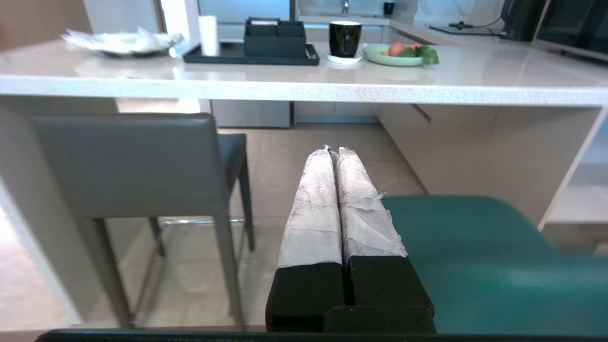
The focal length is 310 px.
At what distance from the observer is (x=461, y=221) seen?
25.23 inches

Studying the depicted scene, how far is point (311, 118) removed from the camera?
100.69 inches

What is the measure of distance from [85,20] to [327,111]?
2256 millimetres

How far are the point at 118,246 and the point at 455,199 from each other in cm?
126.8

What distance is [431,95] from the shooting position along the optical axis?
67.9 centimetres

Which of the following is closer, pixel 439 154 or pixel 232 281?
pixel 232 281

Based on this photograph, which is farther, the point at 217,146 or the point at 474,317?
the point at 217,146

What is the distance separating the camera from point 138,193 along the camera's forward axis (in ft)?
2.327

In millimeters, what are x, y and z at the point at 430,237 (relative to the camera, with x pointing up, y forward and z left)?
(-117, 598, -242)

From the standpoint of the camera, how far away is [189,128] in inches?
25.20

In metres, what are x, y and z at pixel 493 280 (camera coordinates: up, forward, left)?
(-0.090, 0.269, -0.165)

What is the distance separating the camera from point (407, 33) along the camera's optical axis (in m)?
1.840

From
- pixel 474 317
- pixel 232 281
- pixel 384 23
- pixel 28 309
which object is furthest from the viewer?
pixel 384 23

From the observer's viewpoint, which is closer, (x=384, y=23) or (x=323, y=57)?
(x=323, y=57)

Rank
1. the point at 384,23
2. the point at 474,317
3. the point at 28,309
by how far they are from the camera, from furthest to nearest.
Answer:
the point at 384,23
the point at 28,309
the point at 474,317

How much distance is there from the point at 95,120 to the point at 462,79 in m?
0.813

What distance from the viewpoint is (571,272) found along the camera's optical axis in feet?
0.829

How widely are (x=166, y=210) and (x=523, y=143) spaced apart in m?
1.053

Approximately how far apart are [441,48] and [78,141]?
112.6 centimetres

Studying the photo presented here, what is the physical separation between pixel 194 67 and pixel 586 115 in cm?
96.3

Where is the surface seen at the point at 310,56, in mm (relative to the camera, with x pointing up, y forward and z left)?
(315, 811, -15)

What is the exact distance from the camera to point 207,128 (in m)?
0.646

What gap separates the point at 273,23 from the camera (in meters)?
0.854
